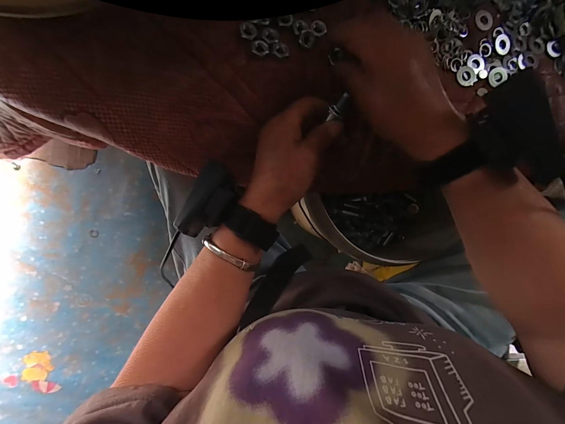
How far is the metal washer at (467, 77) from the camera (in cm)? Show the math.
Endpoints: (456, 75), (476, 75)
Physical size ≈ 2.2 cm
Apparent size = 476 - 456 = 20 px
Focal length ≈ 270 px
Depth = focal length × physical size / apparent size = 270 × 2.2 / 20 = 29.7 cm
